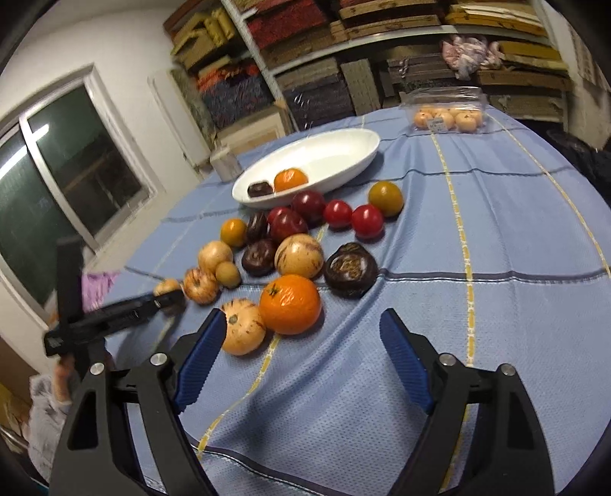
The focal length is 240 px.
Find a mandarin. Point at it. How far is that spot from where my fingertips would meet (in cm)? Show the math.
Where the fingertips would meet: at (303, 315), depth ≈ 12.9 cm
Mandarin: at (290, 305), depth ≈ 15.9 cm
Forward = object depth - fingertip depth = 15.9 - 12.9 = 3.0 cm
Right of the fingertips ≈ -0.9 cm
Down from the fingertips ≈ 0.0 cm
Distance = √(forward² + right² + down²) = √(3.0² + (-0.9)² + 0.0²) = 3.1 cm
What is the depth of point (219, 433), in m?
0.12
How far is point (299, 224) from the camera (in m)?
0.24
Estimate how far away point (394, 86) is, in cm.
102.1
